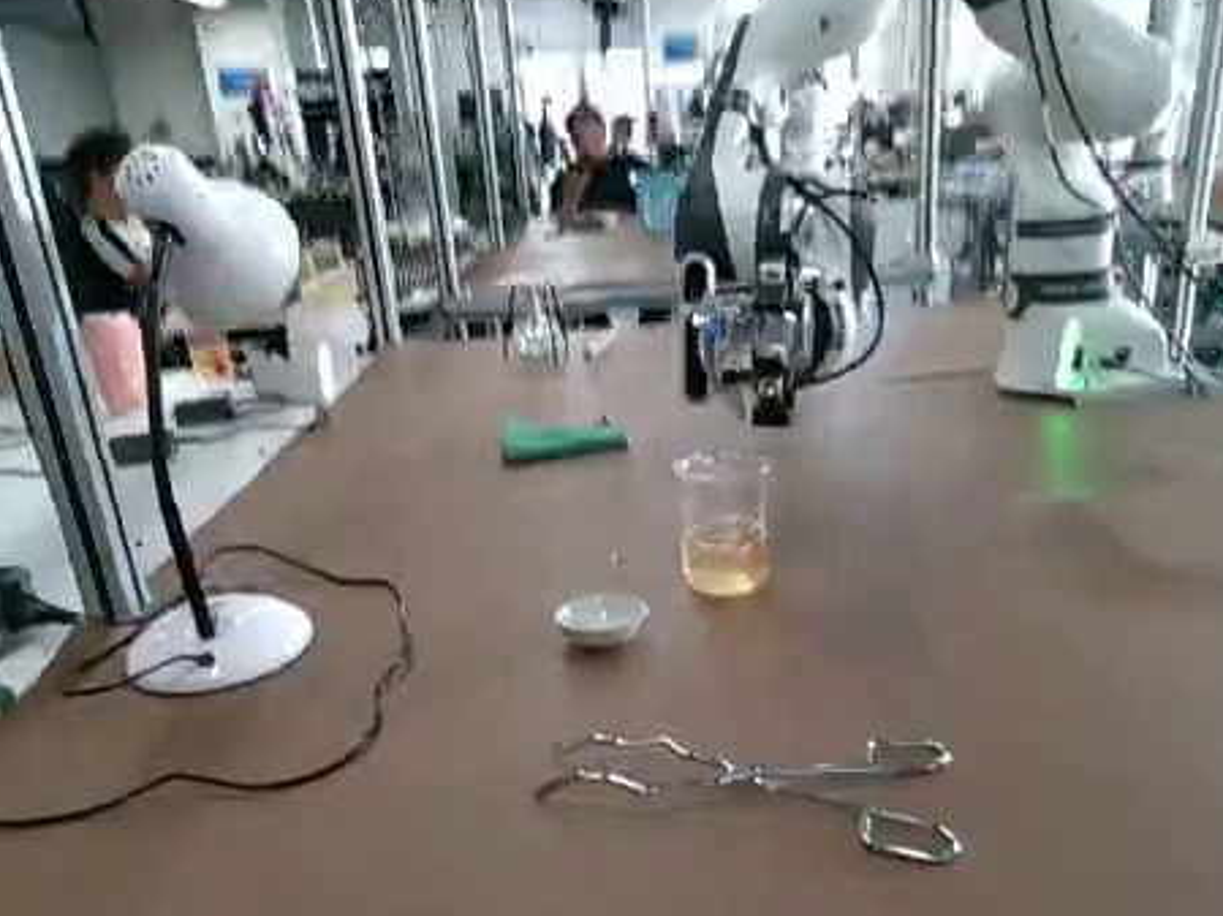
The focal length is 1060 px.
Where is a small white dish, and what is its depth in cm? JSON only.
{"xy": [596, 618], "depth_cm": 76.6}
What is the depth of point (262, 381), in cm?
169.7
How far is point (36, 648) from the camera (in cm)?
85.4
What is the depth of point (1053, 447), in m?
1.12
